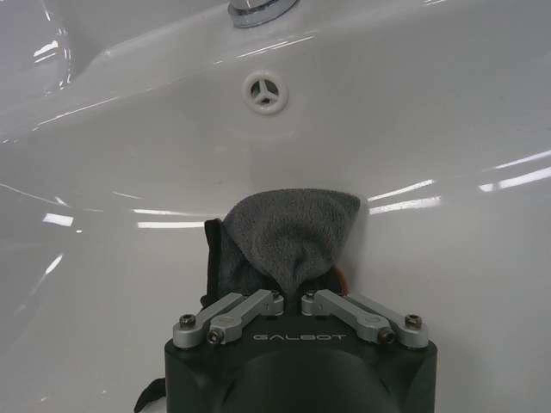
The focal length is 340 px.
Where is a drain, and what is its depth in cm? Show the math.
Location: (264, 90)
Edge pixels: (242, 92), (287, 92)
Size in pixels = 287 - 242 = 45 px
True size ≈ 2.9 cm
Distance from the camera = focal length · true size / size in pixels = 340 · 2.9 / 45 = 21.9 cm
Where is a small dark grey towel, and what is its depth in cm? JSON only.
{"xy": [286, 236], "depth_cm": 17.5}
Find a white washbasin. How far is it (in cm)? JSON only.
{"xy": [416, 112], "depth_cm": 19.2}
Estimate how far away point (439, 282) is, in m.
0.20
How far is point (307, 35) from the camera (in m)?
0.19
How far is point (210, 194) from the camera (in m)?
0.26
